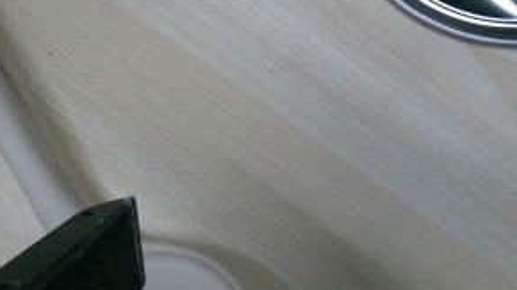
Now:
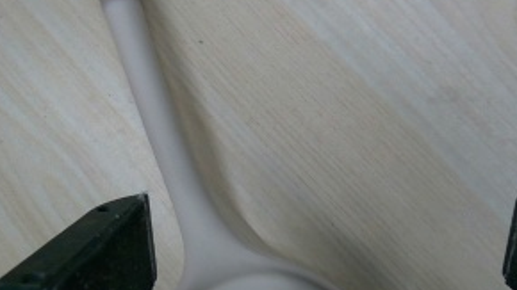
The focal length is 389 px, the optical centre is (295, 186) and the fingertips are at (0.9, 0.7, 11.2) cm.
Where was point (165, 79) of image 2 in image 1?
[17, 94]
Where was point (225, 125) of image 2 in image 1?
[85, 128]
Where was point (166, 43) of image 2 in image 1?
[15, 60]
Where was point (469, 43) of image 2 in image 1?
[297, 16]
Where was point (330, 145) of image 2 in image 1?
[187, 127]
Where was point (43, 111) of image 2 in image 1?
out of view
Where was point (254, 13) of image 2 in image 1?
[97, 20]
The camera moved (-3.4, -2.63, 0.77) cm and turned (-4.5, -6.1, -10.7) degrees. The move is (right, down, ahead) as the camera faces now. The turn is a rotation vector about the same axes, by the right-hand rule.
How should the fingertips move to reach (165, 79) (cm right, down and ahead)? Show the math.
Same point in image 1: (17, 94)
Lens distortion: small
Corrected for the turn = (17, 94) rotated by (4.5, 6.1, 10.7) degrees = (92, 23)
Parallax in x = 92 - 165 = -73 px
Pixels from centre = 92 - 295 = -203 px
Depth = (focal length · move right - pixels from centre · move ahead) / parallax = (389 · (-3.4) - (-203) · 0.77) / (-73) = (-1322.6 - (-156.31)) / (-73) = -1166.29 / (-73) = 16.0 cm
Right of the camera = (x - centre x) · depth / focal length = (165 - 295) · 16.0 / 389 = -5.3 cm
Down from the camera = (y - centre y) · depth / focal length = (79 - 186) · 16.0 / 389 = -4.4 cm
Offset = (right, down, depth) - fingertips = (-5.3, -4.4, 16.0) - (0.9, 0.7, 11.2) = (-6.2, -5.1, 4.8) cm
Between the fingers? no
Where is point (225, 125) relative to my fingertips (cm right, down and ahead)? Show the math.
Same point in image 1: (85, 128)
Lens distortion: small
Corrected for the turn = (85, 128) rotated by (4.5, 6.1, 10.7) degrees = (149, 67)
Parallax in x = 149 - 225 = -76 px
Pixels from centre = 149 - 295 = -146 px
Depth = (focal length · move right - pixels from centre · move ahead) / parallax = (389 · (-3.4) - (-146) · 0.77) / (-76) = (-1322.6 - (-112.42)) / (-76) = -1210.18 / (-76) = 15.9 cm
Right of the camera = (x - centre x) · depth / focal length = (225 - 295) · 15.9 / 389 = -2.9 cm
Down from the camera = (y - centre y) · depth / focal length = (125 - 186) · 15.9 / 389 = -2.5 cm
Offset = (right, down, depth) - fingertips = (-2.9, -2.5, 15.9) - (0.9, 0.7, 11.2) = (-3.8, -3.2, 4.7) cm
Between the fingers? no
